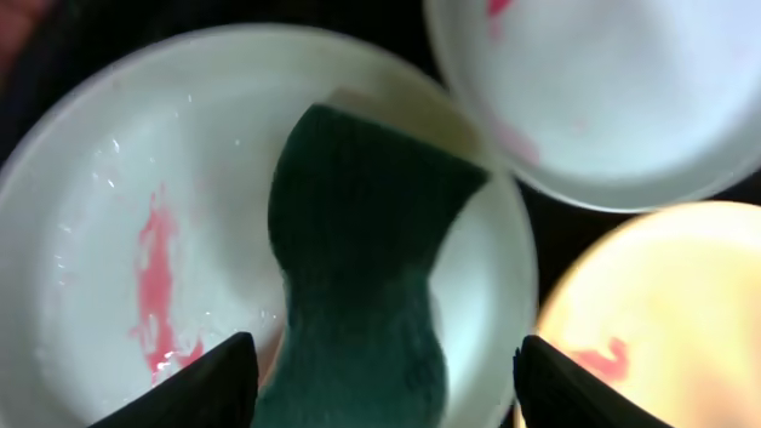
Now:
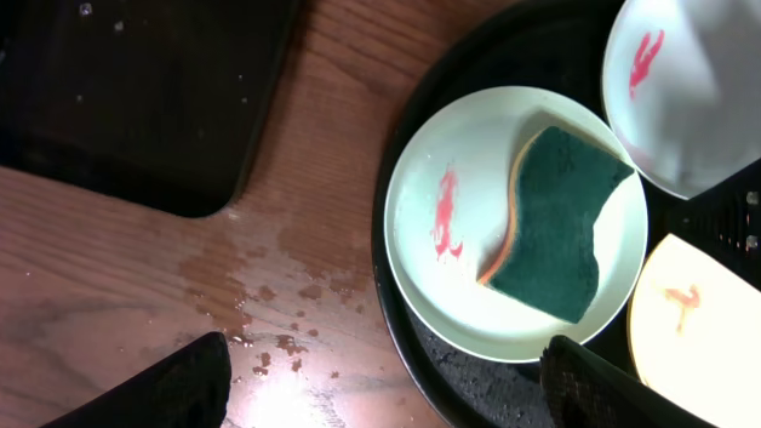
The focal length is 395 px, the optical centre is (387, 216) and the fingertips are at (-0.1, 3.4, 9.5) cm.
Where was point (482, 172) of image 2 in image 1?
[231, 205]
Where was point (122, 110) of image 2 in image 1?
out of view
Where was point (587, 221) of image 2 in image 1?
[412, 277]
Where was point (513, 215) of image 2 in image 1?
[284, 286]
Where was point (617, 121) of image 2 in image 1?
[461, 84]
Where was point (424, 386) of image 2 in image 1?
out of view
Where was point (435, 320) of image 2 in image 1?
out of view
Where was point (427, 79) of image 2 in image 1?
[54, 14]
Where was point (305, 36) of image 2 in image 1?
out of view
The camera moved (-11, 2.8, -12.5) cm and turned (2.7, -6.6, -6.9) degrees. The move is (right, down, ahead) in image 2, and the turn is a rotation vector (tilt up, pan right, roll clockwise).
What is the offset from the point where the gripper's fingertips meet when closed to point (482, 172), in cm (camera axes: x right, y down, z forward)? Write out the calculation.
Match in image 1: (231, 205)
Lens distortion: small
Corrected for the turn = (231, 205) rotated by (-2.7, 6.6, 6.9) degrees = (283, 208)
Disparity in x = 283 - 482 = -199 px
Pixels from centre = 283 - 387 = -104 px
Depth = (focal length * move right - pixels from centre * move ahead) / disparity = (395 * (-11) - (-104) * (-12.5)) / (-199) = (-4345 - 1300) / (-199) = -5645 / (-199) = 28.4 cm
Right of the camera = (x - centre x) * depth / focal length = (482 - 387) * 28.4 / 395 = 6.8 cm
Down from the camera = (y - centre y) * depth / focal length = (172 - 216) * 28.4 / 395 = -3.2 cm
From the fingertips = (right, down, depth) - fingertips = (6.8, -3.2, 28.4) - (-0.1, 3.4, 9.5) = (6.9, -6.6, 18.9) cm
Between the fingers? no
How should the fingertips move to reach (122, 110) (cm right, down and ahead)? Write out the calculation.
Match in image 1: out of view, so can't triangulate
Estimated depth ~ 26.1 cm
Right of the camera ~ -17.7 cm
Down from the camera ~ -7.0 cm
From the fingertips = (right, down, depth) - fingertips = (-17.7, -7.0, 26.1) - (-0.1, 3.4, 9.5) = (-17.6, -10.4, 16.6) cm
Between the fingers? no
